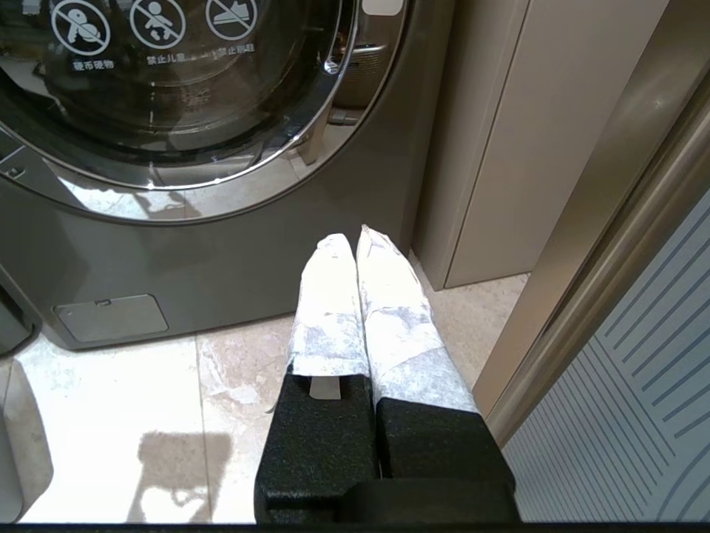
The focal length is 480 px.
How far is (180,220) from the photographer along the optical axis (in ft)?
2.088

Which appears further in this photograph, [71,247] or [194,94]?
[71,247]

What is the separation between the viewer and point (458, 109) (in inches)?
27.23

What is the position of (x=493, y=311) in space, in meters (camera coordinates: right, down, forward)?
(0.264, 0.086, 0.939)

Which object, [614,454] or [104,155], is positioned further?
[104,155]

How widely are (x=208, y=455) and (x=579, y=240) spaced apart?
2.062ft

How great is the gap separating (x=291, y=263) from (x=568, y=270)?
0.487m

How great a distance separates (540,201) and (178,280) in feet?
1.999

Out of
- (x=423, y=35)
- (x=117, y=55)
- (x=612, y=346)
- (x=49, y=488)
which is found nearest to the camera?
(x=612, y=346)

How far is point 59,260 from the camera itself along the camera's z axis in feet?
2.132

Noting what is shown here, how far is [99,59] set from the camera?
1.560 ft

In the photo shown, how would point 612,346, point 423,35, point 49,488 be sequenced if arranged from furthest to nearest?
point 49,488
point 423,35
point 612,346

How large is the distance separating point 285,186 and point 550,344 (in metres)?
0.382

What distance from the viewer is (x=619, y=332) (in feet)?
1.261

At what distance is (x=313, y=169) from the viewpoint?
64.2 centimetres

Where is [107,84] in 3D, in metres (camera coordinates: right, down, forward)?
(-0.271, -0.199, 0.496)

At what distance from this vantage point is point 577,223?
1.190 feet

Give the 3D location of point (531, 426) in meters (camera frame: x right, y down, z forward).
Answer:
(0.196, 0.180, 0.548)

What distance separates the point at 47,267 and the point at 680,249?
73.9 cm

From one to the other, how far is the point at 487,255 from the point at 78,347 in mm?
762

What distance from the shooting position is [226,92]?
541 mm

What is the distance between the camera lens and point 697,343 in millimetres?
312

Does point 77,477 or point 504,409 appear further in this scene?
point 77,477
